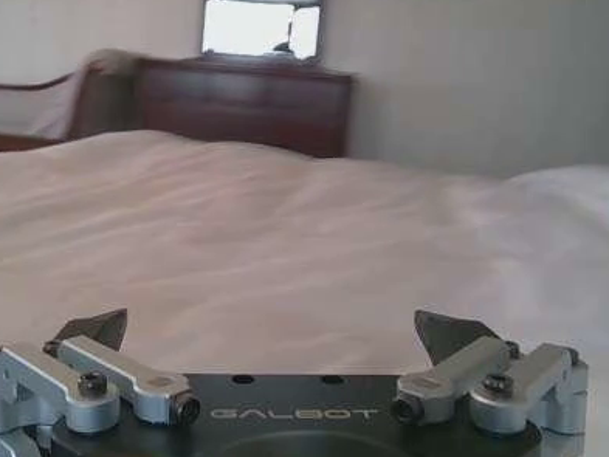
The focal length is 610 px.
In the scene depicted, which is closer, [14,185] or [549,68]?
[14,185]

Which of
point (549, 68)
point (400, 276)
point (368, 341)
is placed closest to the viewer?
point (368, 341)

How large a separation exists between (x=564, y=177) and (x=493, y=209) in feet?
1.571

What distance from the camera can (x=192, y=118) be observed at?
10.447ft

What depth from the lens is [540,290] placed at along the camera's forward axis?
67.0cm

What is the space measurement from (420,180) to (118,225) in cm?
80.9

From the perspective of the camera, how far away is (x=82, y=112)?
9.831 ft

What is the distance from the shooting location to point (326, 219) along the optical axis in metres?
0.868

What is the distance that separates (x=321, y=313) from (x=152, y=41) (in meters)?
3.406

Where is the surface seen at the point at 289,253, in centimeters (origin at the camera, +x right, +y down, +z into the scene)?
(-1.8, 2.7, 67.9)

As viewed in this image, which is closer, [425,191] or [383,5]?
[425,191]

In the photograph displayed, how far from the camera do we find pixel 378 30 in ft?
11.301

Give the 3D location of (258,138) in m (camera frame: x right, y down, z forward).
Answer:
(-0.247, -0.475, 3.172)

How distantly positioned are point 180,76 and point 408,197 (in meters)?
2.320

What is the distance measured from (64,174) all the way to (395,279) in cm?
63.2

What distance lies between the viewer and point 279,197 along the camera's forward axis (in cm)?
99.1

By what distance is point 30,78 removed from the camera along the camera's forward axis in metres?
3.699

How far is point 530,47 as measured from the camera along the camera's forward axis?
3388mm

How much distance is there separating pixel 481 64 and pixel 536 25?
0.348 m

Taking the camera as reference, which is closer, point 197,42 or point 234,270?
point 234,270

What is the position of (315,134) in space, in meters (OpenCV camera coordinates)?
(0.053, -0.490, 3.134)

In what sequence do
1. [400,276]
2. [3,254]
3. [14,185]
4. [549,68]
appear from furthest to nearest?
[549,68] > [14,185] > [400,276] > [3,254]

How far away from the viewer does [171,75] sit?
3.145 metres
